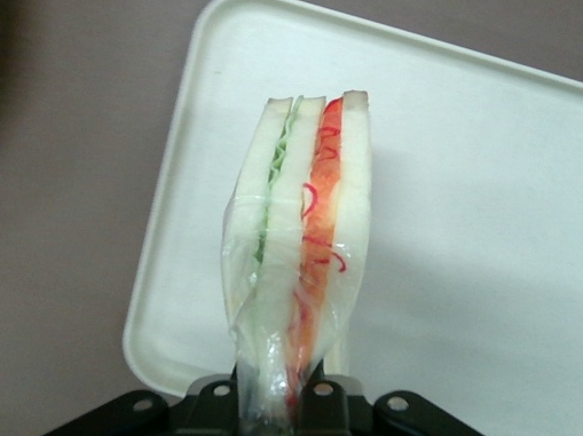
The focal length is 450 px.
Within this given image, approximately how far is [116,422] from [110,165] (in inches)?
8.90

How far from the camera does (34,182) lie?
0.308 meters

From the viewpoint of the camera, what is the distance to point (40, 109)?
11.80 inches

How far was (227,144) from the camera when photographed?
0.948ft

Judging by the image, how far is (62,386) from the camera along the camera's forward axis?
1.079 feet

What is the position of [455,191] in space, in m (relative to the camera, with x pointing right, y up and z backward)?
(0.104, 0.017, -0.276)

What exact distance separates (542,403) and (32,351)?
35.6 cm

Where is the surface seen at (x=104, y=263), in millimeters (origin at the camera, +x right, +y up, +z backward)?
(-127, -31, -312)

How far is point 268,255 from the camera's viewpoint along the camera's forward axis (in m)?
0.143

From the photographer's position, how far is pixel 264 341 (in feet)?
0.422

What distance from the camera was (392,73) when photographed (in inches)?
10.66

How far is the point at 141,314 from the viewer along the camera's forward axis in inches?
12.16

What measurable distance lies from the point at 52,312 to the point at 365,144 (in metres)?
0.264

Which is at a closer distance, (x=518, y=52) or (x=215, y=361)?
(x=518, y=52)

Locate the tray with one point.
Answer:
(499, 219)

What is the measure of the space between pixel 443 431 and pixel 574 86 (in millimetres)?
243

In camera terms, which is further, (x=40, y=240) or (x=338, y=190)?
(x=40, y=240)

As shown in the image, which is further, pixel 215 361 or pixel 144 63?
pixel 215 361
